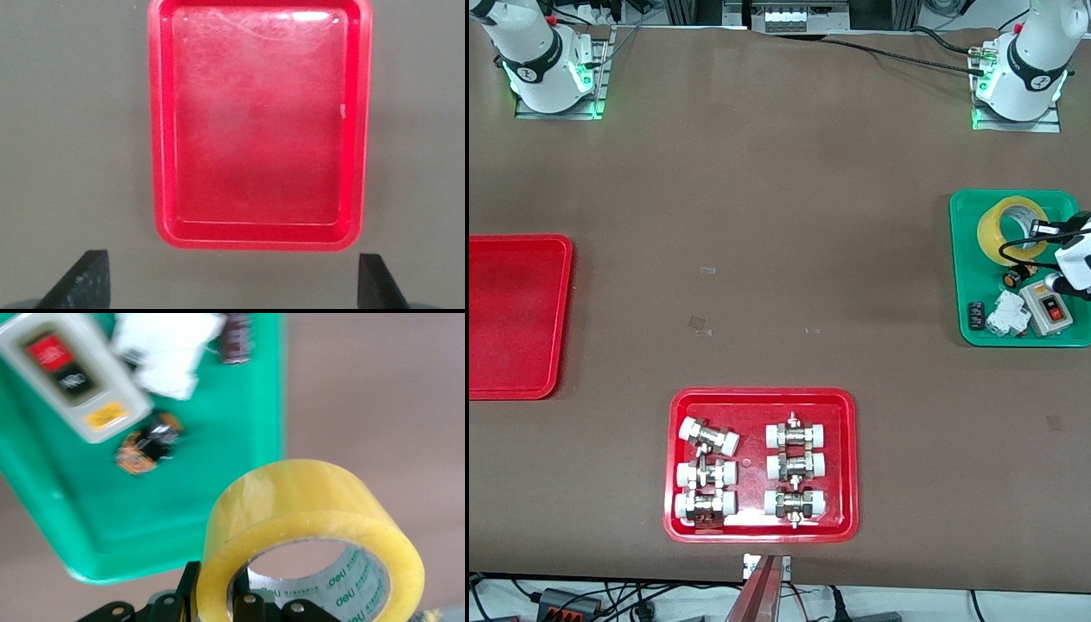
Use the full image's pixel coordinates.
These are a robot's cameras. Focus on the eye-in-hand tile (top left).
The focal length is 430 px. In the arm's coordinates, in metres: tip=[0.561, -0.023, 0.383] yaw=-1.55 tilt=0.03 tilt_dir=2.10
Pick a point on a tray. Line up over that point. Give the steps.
Tray: pixel (258, 117)
Spot straight below the gripper: (263, 114)
Gap right in the image ≈ -0.007 m
Gap up in the image ≈ -0.004 m
Image right, in the arm's axes = (cos(yaw), sin(yaw)) = (cos(-1.55), sin(-1.55)) = (0.021, -1.000)
Image up, in the arm's axes = (-sin(yaw), cos(yaw)) = (1.000, 0.021)
Move = gap right · image right + gap up · image up = -0.007 · (0.021, -1.000) + (-0.004) · (1.000, 0.021) = (-0.004, 0.007) m
Goal = tip + move = (0.561, -0.023) + (-0.004, 0.007) = (0.557, -0.016) m
Length of the move = √((-0.004)² + 0.007²) = 0.008 m
Lined up before moving (within 0.02 m)? 0.008 < 0.02, so yes
